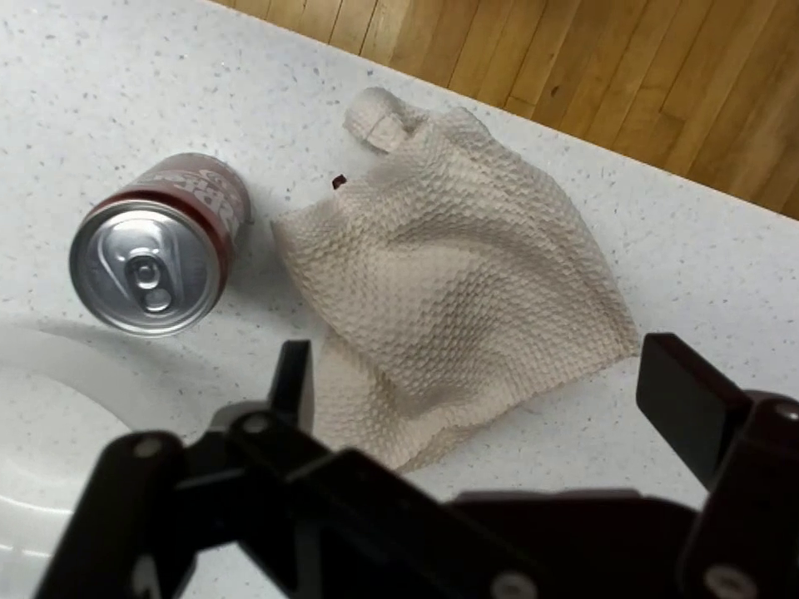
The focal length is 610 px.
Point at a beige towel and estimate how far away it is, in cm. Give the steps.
Pixel: (444, 259)
Endpoints: (322, 316), (561, 189)
Span in pixels = √((561 − 322)² + (316 − 189)²) = 271 px
True span ≈ 12.8 cm
Depth = focal length × true span ÷ span in pixels = 610 × 12.8 ÷ 271 = 28.8 cm
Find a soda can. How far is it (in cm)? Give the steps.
Pixel: (151, 254)
Endpoints: (124, 186), (209, 311)
Span in pixels = √((209 − 124)² + (311 − 186)²) = 151 px
True span ≈ 5.5 cm
Depth = focal length × true span ÷ span in pixels = 610 × 5.5 ÷ 151 = 22.2 cm
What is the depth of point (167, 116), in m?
0.303
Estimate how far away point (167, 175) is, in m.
0.246
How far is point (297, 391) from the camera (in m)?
0.130
